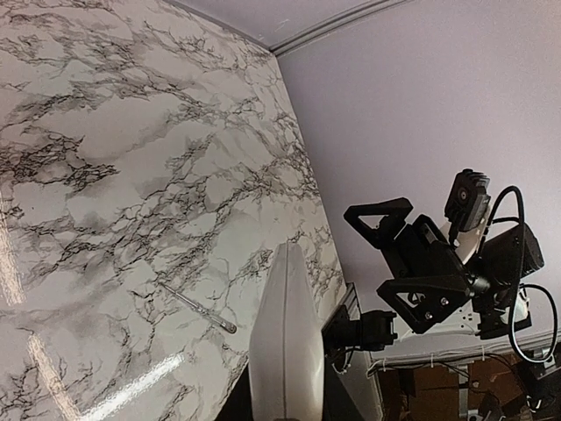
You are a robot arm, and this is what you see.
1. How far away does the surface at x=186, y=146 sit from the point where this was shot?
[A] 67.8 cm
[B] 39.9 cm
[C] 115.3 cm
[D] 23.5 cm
B
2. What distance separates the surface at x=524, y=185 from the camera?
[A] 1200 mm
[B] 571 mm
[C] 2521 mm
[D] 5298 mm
B
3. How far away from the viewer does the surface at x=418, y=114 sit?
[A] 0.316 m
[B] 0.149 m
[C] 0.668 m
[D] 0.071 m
C
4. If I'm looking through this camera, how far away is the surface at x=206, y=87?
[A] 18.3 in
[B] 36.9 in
A
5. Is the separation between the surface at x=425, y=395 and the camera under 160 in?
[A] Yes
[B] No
A
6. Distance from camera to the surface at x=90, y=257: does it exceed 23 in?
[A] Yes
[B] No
B
